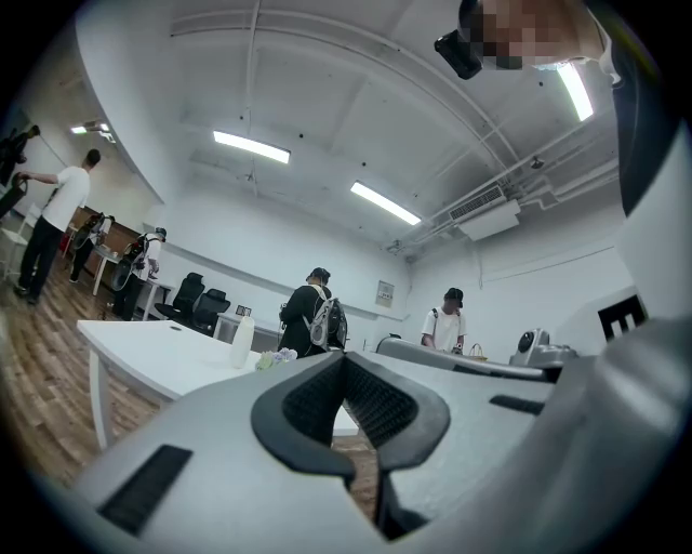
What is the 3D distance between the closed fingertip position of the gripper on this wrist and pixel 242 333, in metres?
0.613

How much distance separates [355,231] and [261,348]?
10.053 feet

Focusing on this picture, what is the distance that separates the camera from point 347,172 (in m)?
2.467

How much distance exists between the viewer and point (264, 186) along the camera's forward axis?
2792mm

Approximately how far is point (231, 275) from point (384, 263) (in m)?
3.214

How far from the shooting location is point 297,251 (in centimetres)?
310.5

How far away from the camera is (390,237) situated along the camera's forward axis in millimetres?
3557

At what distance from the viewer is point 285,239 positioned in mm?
3060

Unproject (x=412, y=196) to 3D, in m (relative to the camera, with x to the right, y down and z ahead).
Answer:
(1.210, -1.413, 2.643)

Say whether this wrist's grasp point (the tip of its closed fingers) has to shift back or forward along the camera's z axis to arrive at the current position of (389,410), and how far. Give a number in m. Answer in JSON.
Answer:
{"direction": "back", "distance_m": 0.036}

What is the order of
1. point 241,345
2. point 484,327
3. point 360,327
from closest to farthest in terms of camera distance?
point 241,345, point 484,327, point 360,327

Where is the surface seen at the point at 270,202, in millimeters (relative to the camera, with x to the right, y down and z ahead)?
(-1537, -1502, 3067)

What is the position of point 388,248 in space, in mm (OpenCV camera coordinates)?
(1049, -644, 3813)

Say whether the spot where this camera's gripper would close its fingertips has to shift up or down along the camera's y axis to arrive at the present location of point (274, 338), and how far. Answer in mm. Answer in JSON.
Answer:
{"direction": "down", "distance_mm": 1080}

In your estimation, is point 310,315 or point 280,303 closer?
point 310,315

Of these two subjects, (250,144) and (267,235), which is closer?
(250,144)

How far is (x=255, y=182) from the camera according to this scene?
2578 mm

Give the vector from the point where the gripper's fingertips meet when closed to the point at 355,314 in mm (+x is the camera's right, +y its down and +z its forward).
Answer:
(205, 765, 3230)

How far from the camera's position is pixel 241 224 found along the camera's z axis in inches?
109.51

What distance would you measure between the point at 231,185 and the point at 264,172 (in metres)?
0.902

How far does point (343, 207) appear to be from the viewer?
3192 mm

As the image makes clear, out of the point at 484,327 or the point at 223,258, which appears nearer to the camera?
the point at 484,327

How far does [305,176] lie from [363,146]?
1.178 m

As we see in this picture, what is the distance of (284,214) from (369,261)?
2073mm

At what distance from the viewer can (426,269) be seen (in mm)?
3585

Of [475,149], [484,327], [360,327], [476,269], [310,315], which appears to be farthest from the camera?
[360,327]

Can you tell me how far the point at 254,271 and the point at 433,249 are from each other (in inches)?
150.17
